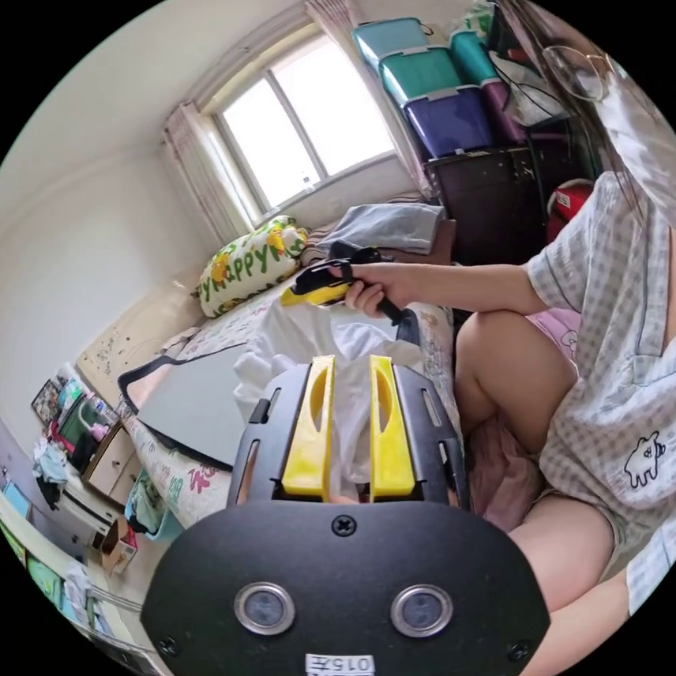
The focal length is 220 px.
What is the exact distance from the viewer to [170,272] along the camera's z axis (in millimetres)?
2010

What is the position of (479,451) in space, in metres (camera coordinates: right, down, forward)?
(0.359, 0.285, 0.446)

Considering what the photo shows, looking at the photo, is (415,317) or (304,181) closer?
(415,317)

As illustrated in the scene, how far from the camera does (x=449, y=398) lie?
0.40 m

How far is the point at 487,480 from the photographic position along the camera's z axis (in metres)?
0.38

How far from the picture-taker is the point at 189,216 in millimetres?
2184

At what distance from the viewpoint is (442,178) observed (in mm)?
910

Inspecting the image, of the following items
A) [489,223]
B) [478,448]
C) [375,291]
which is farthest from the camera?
[489,223]

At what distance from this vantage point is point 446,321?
58.9 centimetres

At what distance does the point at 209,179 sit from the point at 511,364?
2797mm

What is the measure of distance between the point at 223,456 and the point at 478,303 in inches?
22.61

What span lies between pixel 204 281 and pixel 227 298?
1.007 feet

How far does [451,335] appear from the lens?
0.58 m

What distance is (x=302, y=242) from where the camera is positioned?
1699mm

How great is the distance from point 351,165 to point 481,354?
2111 millimetres

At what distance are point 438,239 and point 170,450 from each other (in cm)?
114.7

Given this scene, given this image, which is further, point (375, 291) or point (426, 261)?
point (426, 261)

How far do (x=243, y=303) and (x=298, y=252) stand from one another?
2.067 ft

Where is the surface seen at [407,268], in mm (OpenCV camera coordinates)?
(104, -107, 320)

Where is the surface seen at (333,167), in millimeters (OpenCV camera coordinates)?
(-59, -1620, 1767)

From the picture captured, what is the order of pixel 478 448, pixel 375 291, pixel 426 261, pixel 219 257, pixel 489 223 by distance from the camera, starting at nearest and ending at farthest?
pixel 375 291 → pixel 478 448 → pixel 426 261 → pixel 489 223 → pixel 219 257

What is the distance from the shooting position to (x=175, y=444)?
0.54m
